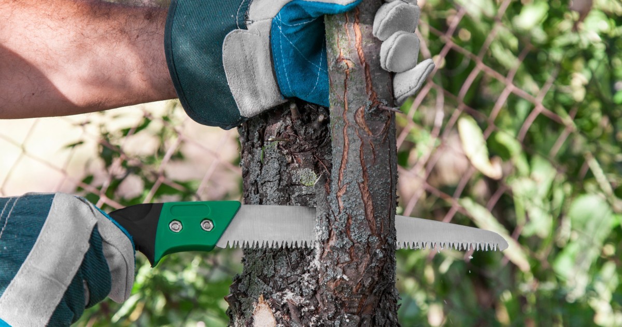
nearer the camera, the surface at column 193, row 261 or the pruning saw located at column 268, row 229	pruning saw located at column 268, row 229
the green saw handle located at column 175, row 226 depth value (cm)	57.2
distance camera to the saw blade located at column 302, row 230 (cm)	55.2
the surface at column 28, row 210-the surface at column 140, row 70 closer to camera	surface at column 28, row 210
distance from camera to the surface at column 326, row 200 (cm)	52.7
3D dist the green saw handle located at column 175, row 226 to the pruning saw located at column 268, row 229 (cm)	6.4
